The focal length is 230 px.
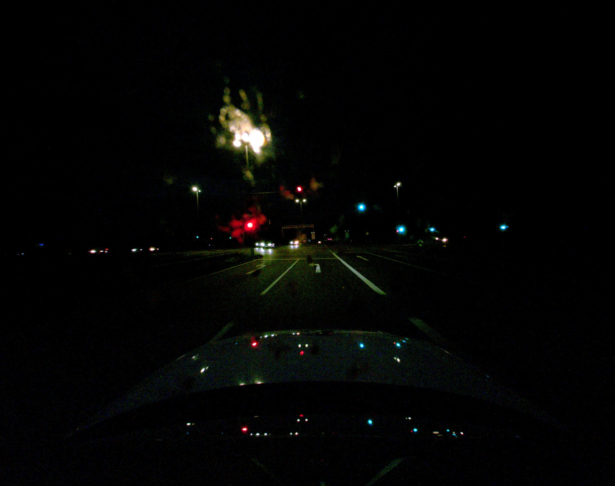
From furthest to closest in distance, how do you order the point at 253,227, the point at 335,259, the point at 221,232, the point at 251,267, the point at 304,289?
the point at 221,232 > the point at 253,227 > the point at 335,259 > the point at 251,267 > the point at 304,289

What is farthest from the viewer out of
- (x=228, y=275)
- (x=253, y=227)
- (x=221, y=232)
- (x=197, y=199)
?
(x=221, y=232)

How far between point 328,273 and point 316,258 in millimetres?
9576

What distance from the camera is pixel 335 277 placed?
9.62 m

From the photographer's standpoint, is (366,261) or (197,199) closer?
(366,261)

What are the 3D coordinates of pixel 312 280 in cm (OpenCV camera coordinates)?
(4, 149, 897)

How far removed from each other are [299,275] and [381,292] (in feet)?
14.6

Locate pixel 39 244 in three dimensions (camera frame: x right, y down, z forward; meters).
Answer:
(-60.72, 0.59, 51.33)

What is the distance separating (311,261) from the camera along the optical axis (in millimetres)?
17327

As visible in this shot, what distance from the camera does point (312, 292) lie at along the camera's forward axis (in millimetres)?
6975

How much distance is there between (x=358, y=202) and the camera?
29687 mm

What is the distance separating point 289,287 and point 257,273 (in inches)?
156

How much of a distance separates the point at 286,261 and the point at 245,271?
5.82 metres

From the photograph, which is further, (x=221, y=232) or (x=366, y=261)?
(x=221, y=232)

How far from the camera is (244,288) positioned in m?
7.66

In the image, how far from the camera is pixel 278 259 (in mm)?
19759

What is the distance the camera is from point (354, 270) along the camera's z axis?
11.8 meters

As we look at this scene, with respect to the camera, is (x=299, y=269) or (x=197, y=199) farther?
(x=197, y=199)

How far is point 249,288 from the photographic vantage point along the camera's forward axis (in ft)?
25.4

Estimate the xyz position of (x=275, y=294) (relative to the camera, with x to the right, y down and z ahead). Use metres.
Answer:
(-1.07, 1.53, 6.70)

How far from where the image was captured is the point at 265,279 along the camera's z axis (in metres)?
9.47

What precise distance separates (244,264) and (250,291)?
9438mm

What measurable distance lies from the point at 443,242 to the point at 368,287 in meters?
41.1
